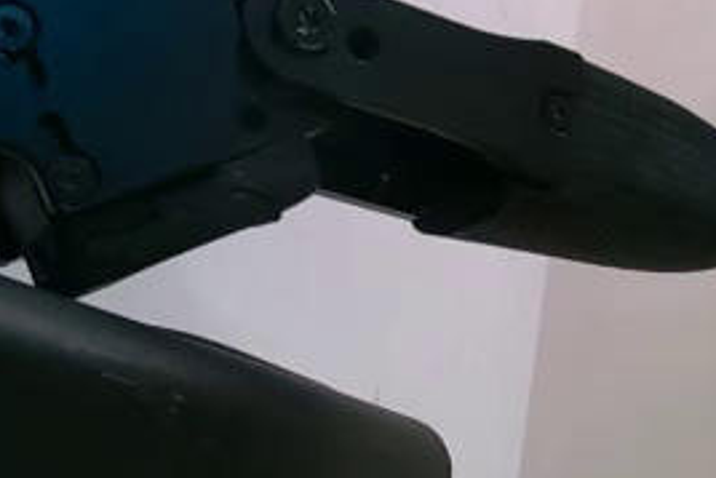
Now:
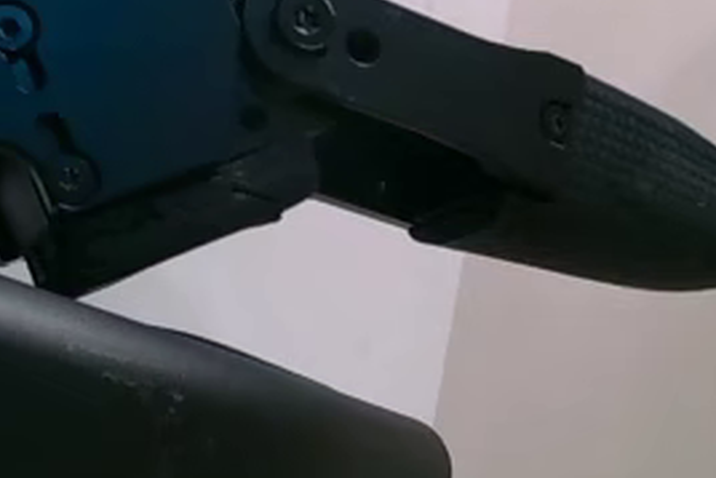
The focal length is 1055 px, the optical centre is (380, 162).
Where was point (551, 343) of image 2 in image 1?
[631, 351]
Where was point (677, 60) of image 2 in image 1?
out of view
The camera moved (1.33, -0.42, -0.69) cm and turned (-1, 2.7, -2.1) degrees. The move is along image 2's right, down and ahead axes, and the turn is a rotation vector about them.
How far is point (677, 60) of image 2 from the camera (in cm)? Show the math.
Same point in image 1: out of view, so can't triangulate
Estimated depth ≈ 80.5 cm
